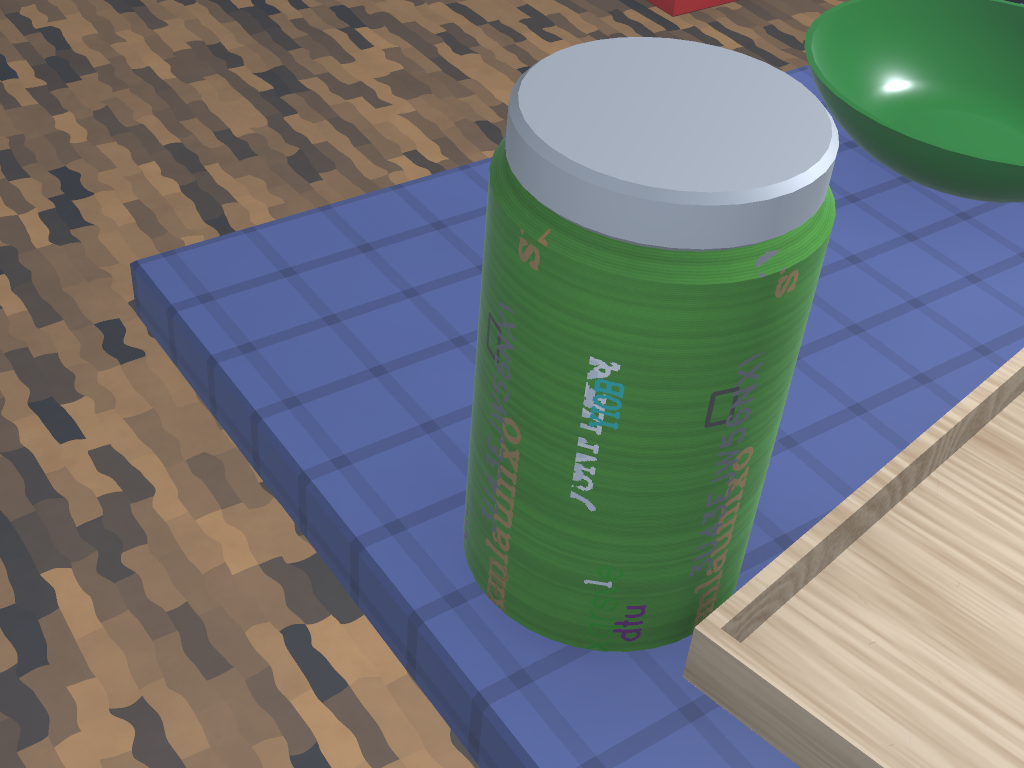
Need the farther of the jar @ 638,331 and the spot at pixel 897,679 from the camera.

spot at pixel 897,679

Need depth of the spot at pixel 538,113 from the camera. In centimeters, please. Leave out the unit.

30.4

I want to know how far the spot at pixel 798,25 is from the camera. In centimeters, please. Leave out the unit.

238.7

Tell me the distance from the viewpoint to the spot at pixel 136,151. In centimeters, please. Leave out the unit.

190.6

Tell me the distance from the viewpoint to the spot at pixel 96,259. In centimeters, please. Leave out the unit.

170.3

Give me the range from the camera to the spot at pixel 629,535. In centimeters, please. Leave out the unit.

34.2

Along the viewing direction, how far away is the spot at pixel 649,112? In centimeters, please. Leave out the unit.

30.8

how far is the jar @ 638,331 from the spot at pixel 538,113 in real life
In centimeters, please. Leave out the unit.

5.4

